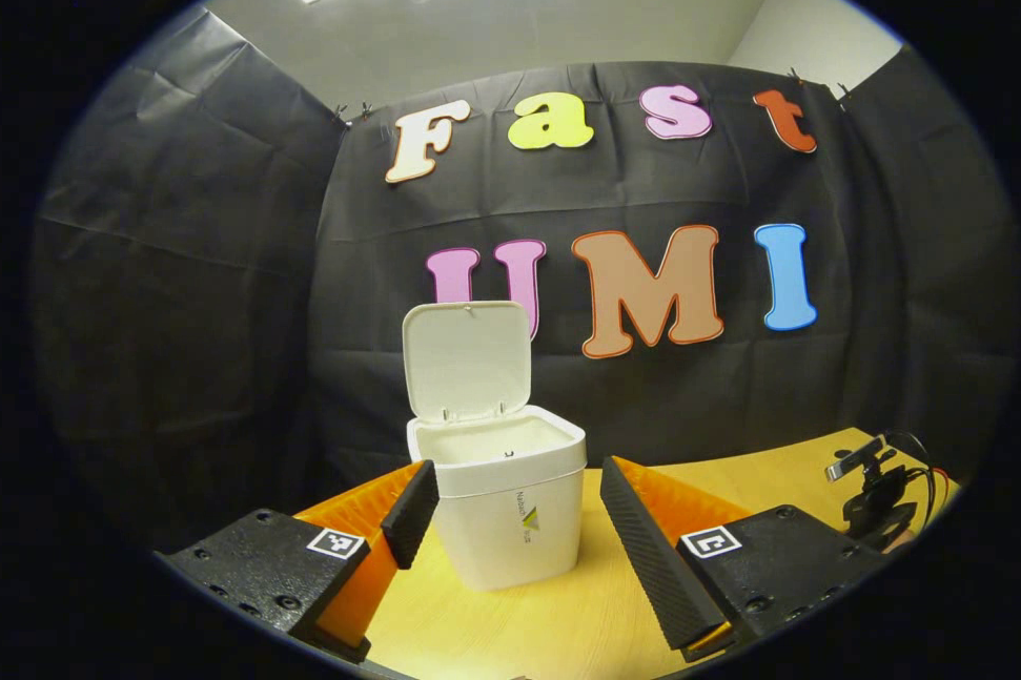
1. Give your best guess for how wide the lid located at (465, 336) is.
About 18.9 centimeters.
2. How far does the camera sit from the lid located at (465, 336)?
About 46.9 centimeters.
